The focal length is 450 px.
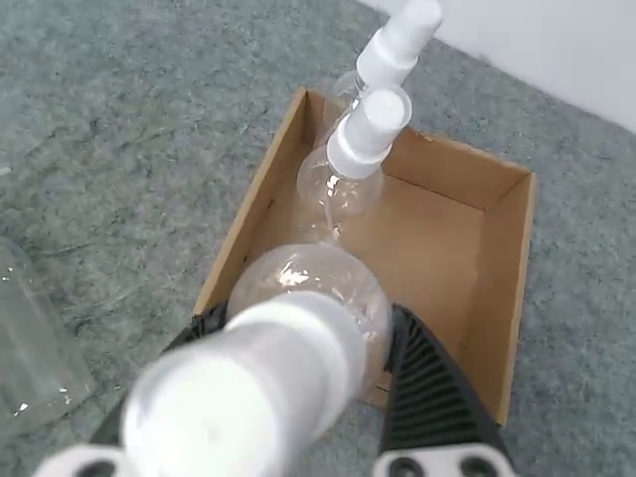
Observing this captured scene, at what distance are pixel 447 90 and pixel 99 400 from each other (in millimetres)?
335

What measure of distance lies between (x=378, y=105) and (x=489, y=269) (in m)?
0.17

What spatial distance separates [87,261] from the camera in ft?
0.85

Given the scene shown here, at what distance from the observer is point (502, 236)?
285 mm

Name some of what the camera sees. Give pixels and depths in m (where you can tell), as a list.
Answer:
- cardboard box (502,249): 0.278 m
- loose bottle (31,347): 0.236 m
- clear bottle (315,283)

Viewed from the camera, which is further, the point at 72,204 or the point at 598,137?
the point at 598,137

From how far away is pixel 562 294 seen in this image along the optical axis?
309 mm

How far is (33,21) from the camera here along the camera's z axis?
0.33 m

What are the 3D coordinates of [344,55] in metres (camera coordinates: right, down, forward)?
(0.014, -0.152, 0.370)

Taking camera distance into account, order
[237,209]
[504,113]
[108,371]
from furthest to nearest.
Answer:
1. [504,113]
2. [237,209]
3. [108,371]

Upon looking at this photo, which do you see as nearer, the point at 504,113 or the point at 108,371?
the point at 108,371

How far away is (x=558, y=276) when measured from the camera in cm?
31.5

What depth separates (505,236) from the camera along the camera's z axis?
0.921ft

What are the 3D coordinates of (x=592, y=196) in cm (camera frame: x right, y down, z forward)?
(20.7, -3.4, 35.2)

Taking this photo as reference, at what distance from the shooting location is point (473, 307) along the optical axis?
28.6cm

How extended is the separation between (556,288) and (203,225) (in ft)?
0.80

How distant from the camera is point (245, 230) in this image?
24.4 centimetres

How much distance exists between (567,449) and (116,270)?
0.933 feet
